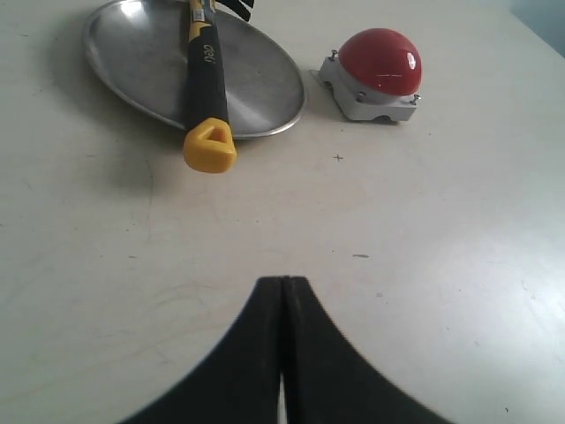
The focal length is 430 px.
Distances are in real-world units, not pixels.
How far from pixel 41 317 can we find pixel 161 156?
128 mm

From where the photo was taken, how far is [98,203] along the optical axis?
25.7 centimetres

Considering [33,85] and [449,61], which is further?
[449,61]

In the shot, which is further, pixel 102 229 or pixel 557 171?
pixel 557 171

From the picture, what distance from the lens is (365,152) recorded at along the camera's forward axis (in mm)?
392

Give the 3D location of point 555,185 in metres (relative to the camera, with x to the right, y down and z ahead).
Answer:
(0.299, -0.008, 0.477)

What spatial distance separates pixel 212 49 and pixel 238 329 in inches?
11.14

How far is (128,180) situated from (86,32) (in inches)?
5.19

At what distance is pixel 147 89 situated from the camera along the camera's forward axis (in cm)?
33.1

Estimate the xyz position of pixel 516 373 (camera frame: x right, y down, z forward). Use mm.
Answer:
(155, 118, 288)

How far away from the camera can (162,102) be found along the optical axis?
328 millimetres

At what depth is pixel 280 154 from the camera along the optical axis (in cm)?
34.7

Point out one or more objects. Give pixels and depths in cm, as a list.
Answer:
- hammer [203,74]: 30.5 cm
- button [381,60]: 39.9 cm
- plate [264,83]: 40.1 cm

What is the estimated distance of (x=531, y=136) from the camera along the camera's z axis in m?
0.54

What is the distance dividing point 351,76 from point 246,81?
99 millimetres

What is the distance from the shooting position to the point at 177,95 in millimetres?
343

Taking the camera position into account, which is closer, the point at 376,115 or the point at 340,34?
the point at 376,115

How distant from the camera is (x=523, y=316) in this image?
32.4 cm
